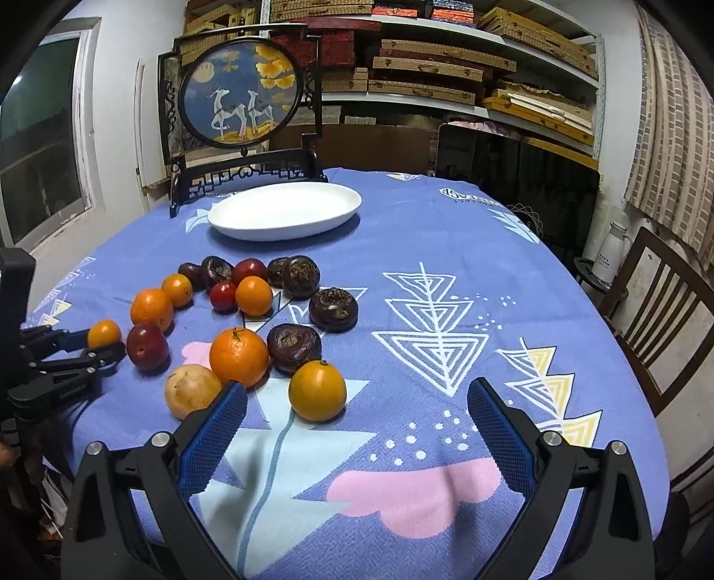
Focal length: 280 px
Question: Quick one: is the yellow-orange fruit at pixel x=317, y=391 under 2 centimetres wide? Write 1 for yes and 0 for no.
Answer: 0

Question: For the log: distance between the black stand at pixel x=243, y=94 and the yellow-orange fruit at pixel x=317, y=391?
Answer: 68.2 centimetres

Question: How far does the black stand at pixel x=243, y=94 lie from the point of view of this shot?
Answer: 47.1 centimetres

